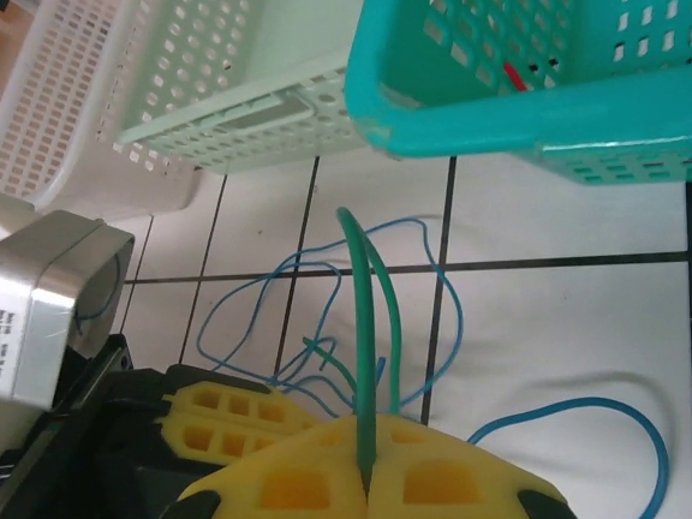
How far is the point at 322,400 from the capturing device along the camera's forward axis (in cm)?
24.6

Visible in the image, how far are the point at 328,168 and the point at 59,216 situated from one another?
18.4 centimetres

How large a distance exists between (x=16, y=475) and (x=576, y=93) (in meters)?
0.175

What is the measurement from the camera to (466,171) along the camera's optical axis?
234 millimetres

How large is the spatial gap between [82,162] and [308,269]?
6.27 inches

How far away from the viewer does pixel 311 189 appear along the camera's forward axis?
30.5cm

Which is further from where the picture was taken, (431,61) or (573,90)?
(431,61)

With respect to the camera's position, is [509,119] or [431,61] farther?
[431,61]

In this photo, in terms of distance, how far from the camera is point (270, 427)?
171 mm

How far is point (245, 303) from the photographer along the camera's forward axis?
12.22 inches

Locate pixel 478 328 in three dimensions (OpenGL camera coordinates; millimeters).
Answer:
(58, -30, -205)

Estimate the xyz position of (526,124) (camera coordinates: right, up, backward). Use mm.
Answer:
(39, 29, -101)

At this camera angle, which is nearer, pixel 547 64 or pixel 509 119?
pixel 509 119

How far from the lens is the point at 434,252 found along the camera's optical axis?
23.2 cm

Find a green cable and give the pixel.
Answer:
[363, 321]

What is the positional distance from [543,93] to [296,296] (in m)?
0.204

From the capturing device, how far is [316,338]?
261mm

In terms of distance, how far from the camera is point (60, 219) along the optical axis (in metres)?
0.136
